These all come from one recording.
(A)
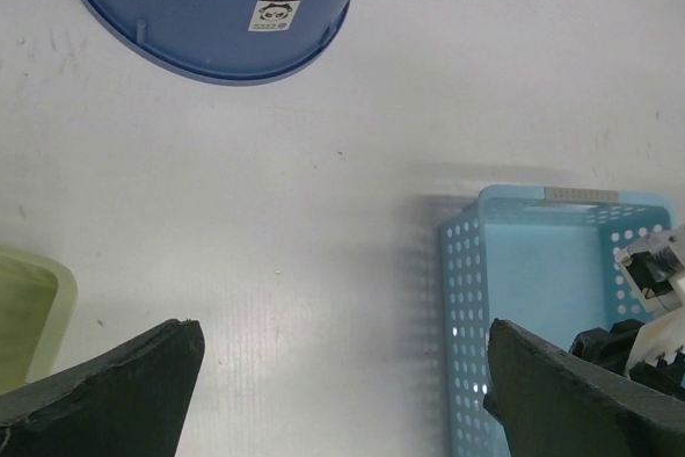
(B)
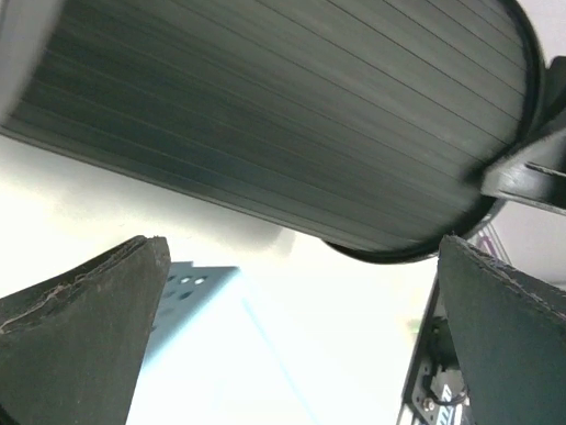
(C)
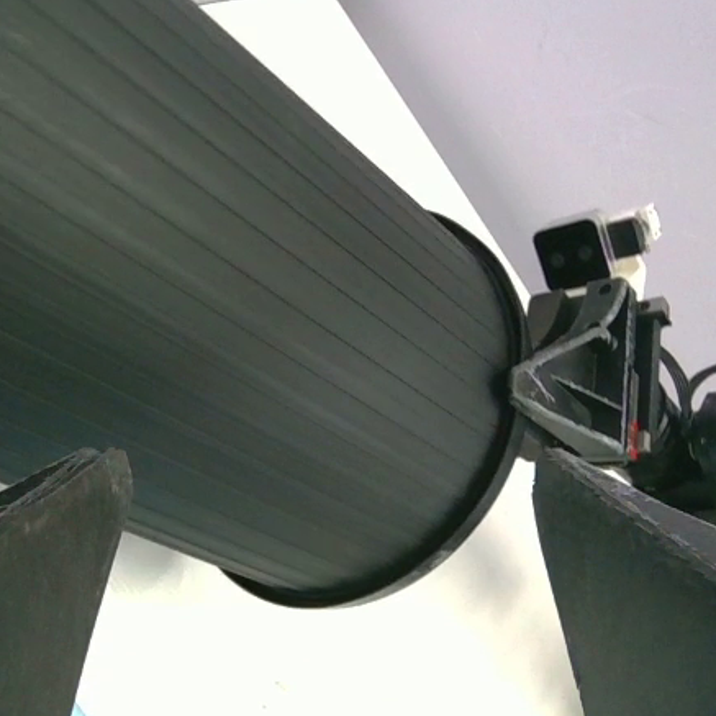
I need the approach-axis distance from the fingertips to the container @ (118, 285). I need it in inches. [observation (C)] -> 3.0 inches
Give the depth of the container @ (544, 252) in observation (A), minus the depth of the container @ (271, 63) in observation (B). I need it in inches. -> 12.7 inches
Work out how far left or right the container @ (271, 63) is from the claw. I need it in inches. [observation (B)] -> left 0.5 inches
